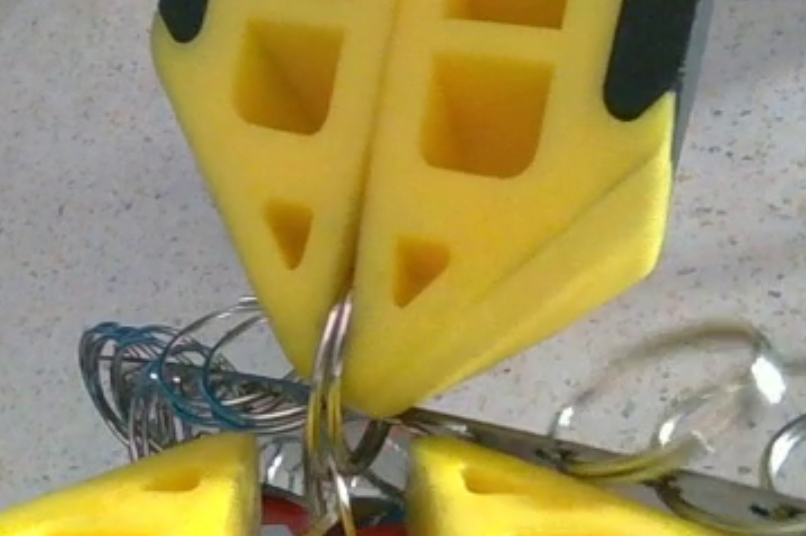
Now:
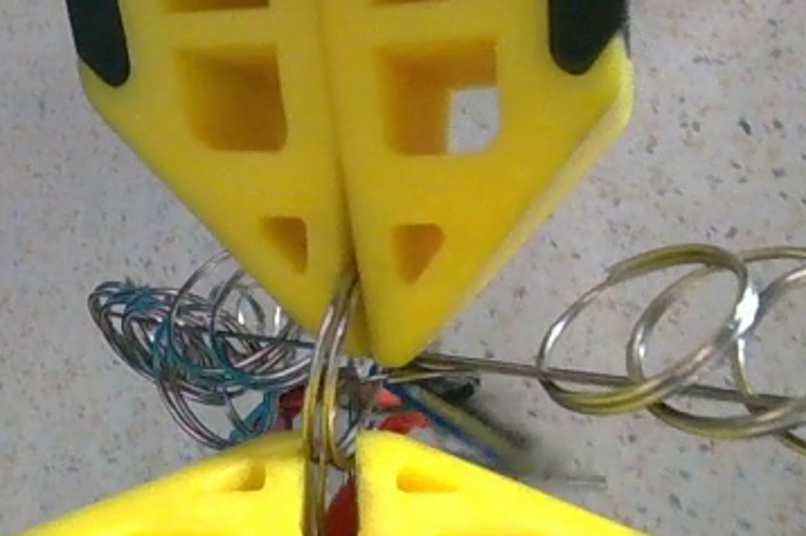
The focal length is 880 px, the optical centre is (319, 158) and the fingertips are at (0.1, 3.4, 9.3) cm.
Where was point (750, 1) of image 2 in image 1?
[747, 302]
